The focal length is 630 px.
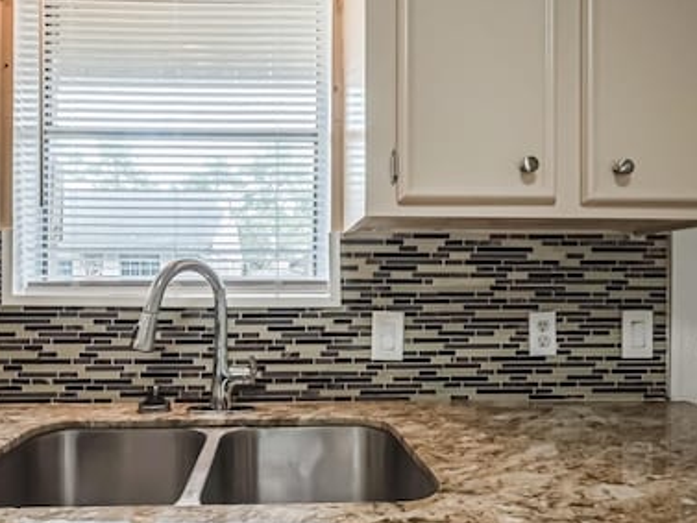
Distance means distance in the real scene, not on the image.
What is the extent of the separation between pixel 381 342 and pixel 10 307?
38.0 inches

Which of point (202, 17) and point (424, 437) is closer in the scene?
point (424, 437)

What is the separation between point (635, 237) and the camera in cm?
176

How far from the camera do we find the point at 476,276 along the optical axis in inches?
67.0

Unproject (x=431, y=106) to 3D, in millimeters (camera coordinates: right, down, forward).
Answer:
(166, -318, 1301)

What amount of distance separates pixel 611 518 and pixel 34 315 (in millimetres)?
1353

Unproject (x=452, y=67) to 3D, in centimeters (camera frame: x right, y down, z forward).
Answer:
(21, -40, 130)

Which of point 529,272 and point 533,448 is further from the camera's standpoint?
point 529,272

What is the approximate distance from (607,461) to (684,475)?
0.12 metres

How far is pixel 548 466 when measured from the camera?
114 cm

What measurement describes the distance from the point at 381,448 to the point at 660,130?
908 millimetres

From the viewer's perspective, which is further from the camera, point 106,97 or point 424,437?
point 106,97

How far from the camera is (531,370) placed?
68.1 inches

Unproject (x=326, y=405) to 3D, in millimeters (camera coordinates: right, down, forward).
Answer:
(-60, 362, 1604)

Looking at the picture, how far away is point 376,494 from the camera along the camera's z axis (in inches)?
56.2

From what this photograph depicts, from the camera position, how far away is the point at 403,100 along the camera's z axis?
4.23ft

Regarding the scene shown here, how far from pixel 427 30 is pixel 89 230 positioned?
0.98 m

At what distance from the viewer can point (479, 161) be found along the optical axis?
4.34 feet

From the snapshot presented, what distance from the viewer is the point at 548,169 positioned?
134 cm

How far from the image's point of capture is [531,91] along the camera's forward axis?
1.33 meters

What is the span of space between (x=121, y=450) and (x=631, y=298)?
53.4 inches
